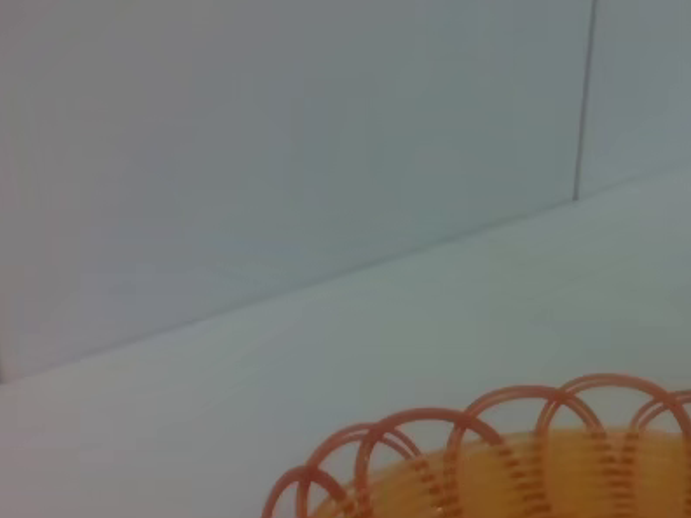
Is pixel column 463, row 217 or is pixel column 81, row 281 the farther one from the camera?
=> Probably pixel column 463, row 217.
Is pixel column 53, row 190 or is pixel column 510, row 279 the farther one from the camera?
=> Probably pixel column 510, row 279.
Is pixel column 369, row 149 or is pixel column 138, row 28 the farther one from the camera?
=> Probably pixel column 369, row 149.
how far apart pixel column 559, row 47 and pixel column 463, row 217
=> About 11.5 cm.
